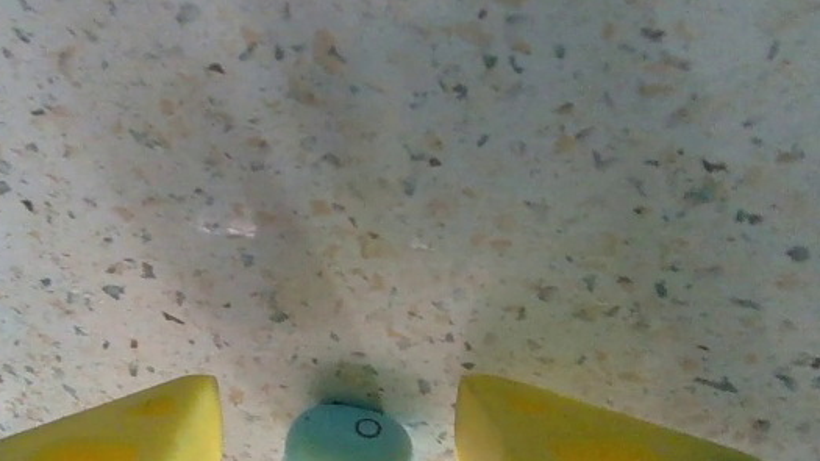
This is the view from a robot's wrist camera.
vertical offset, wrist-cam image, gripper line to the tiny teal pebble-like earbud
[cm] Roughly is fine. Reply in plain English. Offset is 1 cm down.
